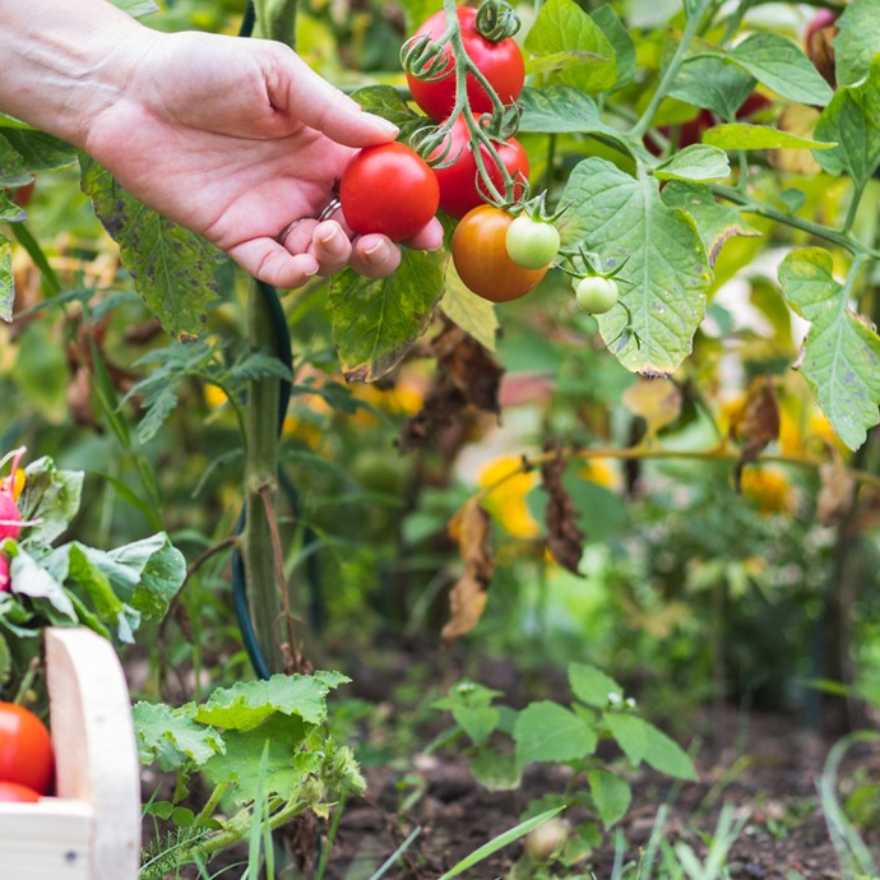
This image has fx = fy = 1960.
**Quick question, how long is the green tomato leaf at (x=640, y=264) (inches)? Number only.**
4.2

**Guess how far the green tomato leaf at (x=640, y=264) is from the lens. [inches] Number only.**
37.2

